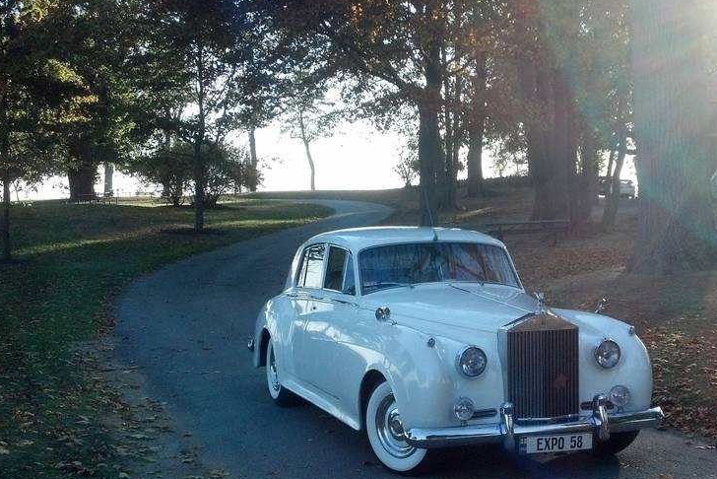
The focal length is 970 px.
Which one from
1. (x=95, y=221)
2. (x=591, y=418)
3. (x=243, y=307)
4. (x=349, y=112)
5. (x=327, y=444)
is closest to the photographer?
(x=591, y=418)

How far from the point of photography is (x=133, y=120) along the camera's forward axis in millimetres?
35113

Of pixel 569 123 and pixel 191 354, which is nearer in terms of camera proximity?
pixel 191 354

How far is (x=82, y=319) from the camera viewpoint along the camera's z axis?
1685 centimetres

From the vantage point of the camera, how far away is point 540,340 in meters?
6.84

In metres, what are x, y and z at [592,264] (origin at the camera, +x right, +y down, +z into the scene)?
(5.02, 0.54, 20.63)

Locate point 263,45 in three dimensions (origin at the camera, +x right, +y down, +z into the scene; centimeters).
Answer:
(-235, -479, 2393)

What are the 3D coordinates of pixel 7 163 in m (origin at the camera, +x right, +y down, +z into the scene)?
(-8.67, -1.89, 24.08)

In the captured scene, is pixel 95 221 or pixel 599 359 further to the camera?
pixel 95 221

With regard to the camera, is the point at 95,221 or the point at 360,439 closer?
the point at 360,439

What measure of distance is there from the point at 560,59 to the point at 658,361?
13.9m

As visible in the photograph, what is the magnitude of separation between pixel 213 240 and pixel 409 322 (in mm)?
27772

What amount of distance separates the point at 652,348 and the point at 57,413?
672cm

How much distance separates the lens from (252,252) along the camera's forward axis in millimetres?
30367

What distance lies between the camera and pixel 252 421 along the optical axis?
30.8 ft

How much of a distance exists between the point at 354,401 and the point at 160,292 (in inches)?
560

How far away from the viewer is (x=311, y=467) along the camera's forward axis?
758cm

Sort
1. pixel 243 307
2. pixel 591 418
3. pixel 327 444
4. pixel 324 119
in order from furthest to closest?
pixel 324 119
pixel 243 307
pixel 327 444
pixel 591 418

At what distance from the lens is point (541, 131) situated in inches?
1106

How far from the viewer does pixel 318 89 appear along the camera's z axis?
82.6 ft

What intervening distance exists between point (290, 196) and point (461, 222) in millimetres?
39876

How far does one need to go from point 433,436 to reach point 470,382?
45 centimetres

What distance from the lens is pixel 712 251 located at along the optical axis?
15.7m
